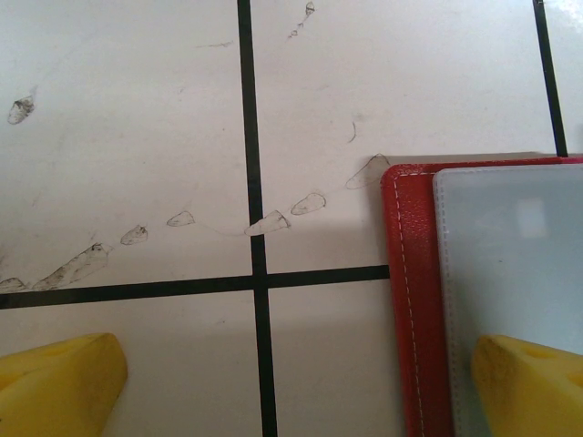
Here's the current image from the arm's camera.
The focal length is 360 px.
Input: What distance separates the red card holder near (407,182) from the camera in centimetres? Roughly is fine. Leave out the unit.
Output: 10
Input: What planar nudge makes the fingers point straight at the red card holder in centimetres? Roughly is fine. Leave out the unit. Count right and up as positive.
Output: [3, 4]
